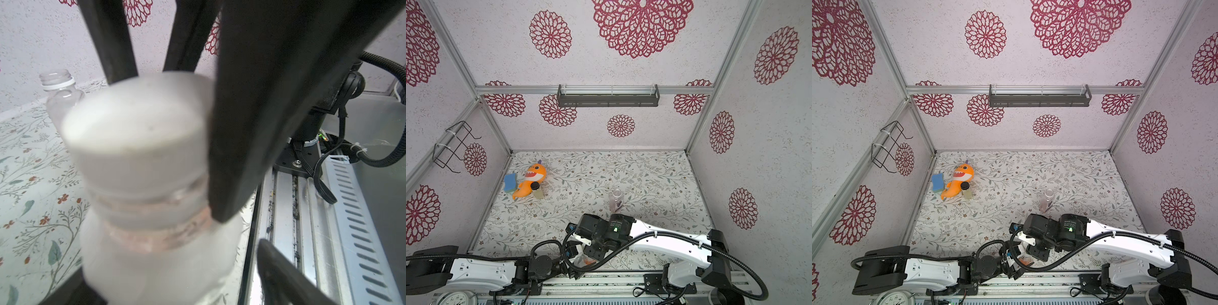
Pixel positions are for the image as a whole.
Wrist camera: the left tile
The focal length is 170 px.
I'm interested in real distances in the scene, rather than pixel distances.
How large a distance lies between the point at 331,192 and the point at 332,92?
142 millimetres

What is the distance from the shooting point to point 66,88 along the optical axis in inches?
8.72

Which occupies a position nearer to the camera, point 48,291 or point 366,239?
point 48,291

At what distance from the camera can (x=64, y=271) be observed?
182 millimetres

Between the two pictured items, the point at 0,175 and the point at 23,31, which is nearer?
the point at 0,175

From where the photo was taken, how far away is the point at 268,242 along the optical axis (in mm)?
89

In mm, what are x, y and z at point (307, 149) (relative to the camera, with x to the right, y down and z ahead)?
(191, -7, 331)

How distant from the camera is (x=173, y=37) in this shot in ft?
0.219

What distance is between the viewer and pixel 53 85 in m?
0.212

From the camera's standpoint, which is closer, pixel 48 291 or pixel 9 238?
pixel 48 291

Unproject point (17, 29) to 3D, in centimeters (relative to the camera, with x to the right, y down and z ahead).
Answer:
(-55.8, -34.9, 46.4)

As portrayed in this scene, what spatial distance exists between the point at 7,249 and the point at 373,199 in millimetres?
492

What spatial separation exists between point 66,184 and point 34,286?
0.142 metres

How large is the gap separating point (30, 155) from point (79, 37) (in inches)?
21.02

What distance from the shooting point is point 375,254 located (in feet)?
0.683

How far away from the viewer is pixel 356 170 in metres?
0.301

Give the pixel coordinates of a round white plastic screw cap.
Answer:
[137,126]

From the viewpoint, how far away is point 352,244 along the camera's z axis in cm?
21.5
